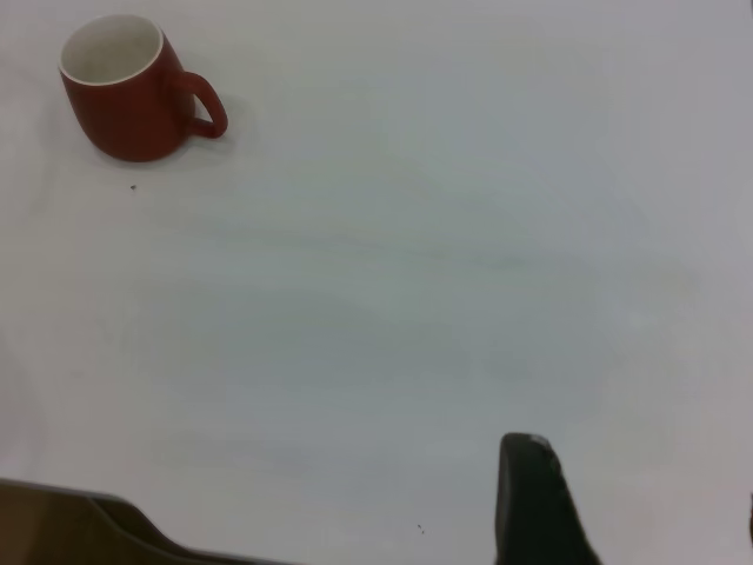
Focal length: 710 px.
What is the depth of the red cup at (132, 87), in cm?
55.7
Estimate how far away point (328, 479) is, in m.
0.470
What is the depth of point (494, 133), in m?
0.609
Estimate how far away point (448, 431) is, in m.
0.483
